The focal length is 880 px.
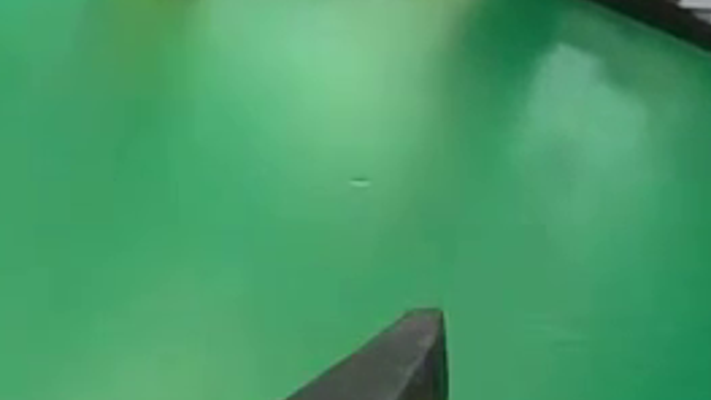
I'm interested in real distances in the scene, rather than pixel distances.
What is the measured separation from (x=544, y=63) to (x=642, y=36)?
0.089 m

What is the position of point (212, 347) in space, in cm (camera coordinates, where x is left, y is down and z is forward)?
(5.9, 6.2, 38.7)

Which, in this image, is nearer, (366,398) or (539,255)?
(366,398)

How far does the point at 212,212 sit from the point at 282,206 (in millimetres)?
33

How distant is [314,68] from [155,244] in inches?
5.59

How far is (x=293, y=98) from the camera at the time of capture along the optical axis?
1.578 feet

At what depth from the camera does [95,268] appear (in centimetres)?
40.1

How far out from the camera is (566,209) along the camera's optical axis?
46.9cm

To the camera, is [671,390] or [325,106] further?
[325,106]

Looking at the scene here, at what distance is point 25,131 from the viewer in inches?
17.26

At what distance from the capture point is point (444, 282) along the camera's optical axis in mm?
427

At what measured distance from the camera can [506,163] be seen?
0.481 meters

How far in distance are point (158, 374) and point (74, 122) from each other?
0.138 metres

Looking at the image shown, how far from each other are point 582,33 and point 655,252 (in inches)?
6.82

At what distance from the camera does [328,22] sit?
1.709 feet

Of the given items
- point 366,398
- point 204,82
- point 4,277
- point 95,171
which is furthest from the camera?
point 204,82

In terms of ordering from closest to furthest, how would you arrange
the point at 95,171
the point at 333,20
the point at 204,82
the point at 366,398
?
the point at 366,398, the point at 95,171, the point at 204,82, the point at 333,20

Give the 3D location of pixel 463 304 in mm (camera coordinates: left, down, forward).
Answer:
(-53, 50, 421)

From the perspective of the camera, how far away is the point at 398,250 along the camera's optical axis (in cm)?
43.4

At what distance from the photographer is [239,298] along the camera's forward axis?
403 millimetres

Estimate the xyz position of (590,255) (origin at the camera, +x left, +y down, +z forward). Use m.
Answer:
(-0.125, 0.029, 0.453)

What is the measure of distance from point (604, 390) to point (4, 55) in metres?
0.334

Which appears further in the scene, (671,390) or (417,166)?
(417,166)
